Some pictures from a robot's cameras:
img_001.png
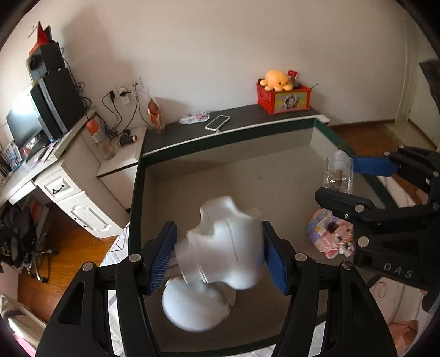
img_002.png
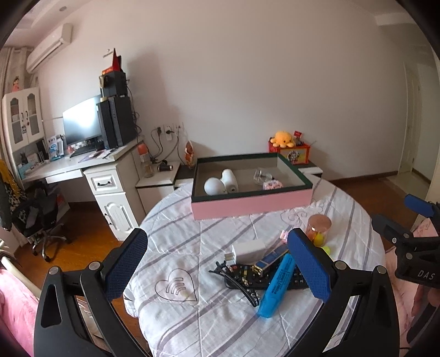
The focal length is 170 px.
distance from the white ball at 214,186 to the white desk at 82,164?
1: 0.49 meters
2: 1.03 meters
2
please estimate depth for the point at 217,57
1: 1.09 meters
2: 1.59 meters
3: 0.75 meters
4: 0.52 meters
1
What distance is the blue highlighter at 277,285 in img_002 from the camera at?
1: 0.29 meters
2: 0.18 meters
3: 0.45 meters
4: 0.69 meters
2
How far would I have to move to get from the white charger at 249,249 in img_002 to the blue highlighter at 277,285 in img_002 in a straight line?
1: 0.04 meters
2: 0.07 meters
2
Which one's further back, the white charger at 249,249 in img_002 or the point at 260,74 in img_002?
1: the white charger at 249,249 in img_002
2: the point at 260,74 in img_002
2
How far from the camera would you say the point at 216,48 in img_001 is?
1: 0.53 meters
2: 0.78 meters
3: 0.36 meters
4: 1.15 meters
2
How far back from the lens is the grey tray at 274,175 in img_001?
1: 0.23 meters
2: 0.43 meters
1
